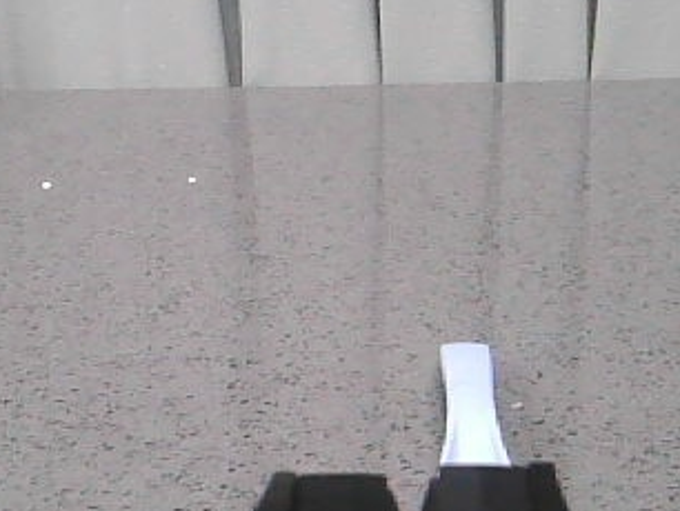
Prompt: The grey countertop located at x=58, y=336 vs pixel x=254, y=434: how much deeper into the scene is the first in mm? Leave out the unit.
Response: 68

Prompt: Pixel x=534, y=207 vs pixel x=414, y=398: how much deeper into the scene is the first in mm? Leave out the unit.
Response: 162

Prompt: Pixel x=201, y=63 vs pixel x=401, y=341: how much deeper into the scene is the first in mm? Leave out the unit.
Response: 343

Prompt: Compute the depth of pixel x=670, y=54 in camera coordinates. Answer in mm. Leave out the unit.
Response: 727

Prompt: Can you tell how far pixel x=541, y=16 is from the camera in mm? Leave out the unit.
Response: 720

